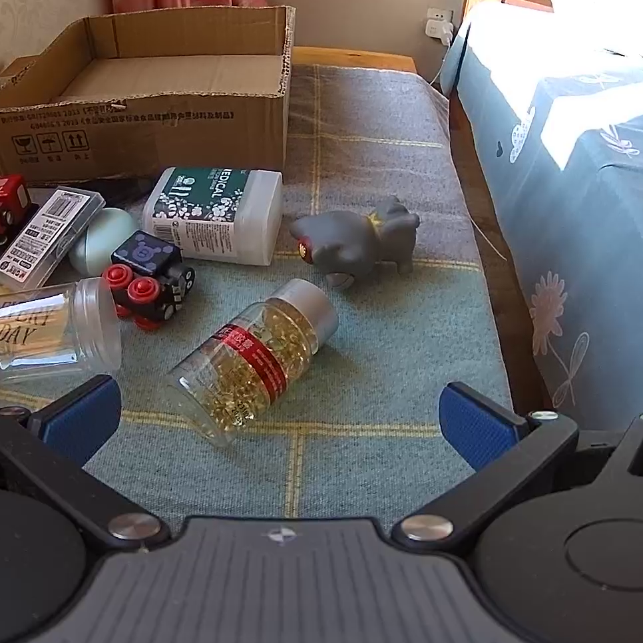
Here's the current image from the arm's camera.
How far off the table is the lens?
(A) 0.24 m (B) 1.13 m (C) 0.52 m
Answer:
A
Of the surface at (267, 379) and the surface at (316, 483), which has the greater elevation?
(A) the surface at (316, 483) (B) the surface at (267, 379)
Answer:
B
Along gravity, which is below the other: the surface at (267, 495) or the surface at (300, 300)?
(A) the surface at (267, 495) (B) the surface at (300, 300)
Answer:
A
